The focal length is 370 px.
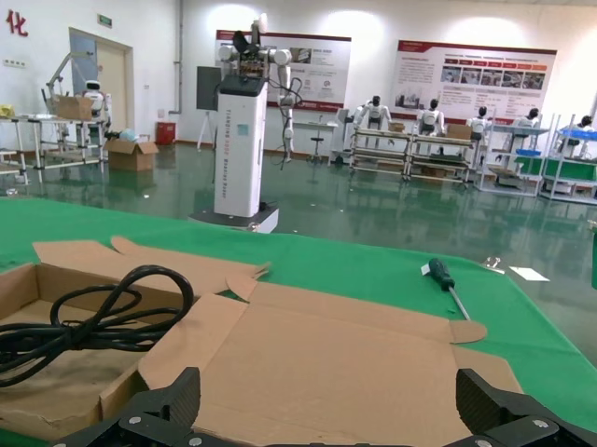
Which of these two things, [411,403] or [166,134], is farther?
[166,134]

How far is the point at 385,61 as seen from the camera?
20.688 ft

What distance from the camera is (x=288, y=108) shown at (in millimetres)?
2753

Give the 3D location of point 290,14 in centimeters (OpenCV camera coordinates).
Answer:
(-17.5, -371.0, 635.4)

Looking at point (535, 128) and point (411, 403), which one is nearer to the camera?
point (411, 403)

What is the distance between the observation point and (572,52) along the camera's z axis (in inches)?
230.66

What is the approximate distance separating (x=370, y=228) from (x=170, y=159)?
13.055ft

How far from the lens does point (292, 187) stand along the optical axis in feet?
16.184

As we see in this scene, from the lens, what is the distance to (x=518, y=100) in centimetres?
612.6

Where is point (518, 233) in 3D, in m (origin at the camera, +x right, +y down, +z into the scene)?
(2.385, 0.082, 3.975)

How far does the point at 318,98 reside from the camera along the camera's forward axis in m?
6.556

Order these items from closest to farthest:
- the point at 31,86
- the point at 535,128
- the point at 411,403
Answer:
the point at 411,403 → the point at 31,86 → the point at 535,128

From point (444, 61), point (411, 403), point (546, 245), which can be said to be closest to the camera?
point (411, 403)

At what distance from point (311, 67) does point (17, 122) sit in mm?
4464

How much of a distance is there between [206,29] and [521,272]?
21.090 ft

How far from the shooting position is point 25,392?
332mm

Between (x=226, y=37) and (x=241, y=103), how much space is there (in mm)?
5022

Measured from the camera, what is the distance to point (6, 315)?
0.437 metres

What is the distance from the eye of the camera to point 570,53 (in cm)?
586.3

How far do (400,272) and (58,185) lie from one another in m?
4.528

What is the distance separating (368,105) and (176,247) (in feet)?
19.665

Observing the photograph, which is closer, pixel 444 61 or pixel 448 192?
pixel 448 192

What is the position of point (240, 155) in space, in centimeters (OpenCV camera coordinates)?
(-41.5, -48.7, 251.7)
